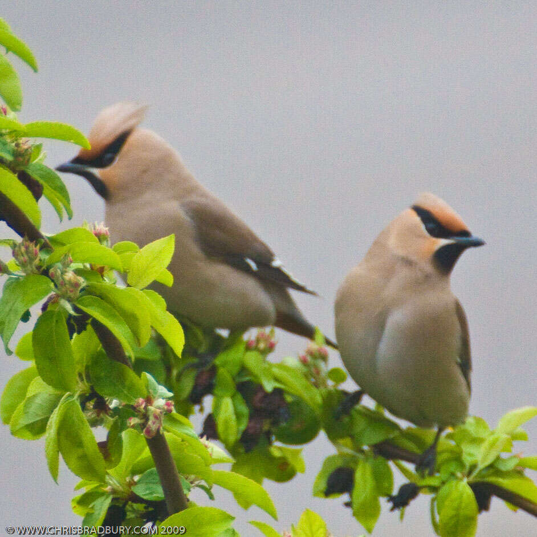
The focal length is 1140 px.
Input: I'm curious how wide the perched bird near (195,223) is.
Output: 5.4 cm
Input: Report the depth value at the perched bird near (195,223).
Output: 59.5 cm
